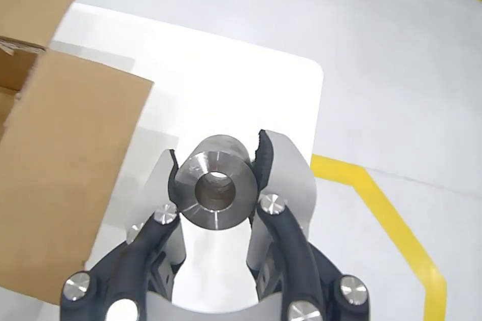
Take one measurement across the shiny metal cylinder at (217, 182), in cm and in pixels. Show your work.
Real size ≈ 3.4 cm
Opposite edges: (176, 185), (255, 180)
Size in the image = √((255 - 176)² + (185 - 180)²) = 79 px
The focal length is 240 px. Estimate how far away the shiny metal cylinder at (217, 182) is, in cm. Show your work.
Depth = focal length × real size / size in the image = 240 × 3.4 / 79 = 10.3 cm
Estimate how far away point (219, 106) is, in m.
0.419
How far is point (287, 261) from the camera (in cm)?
6.9
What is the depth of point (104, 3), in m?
1.207
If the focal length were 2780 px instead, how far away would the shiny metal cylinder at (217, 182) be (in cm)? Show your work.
Depth = focal length × real size / size in the image = 2780 × 3.4 / 79 = 119.6 cm
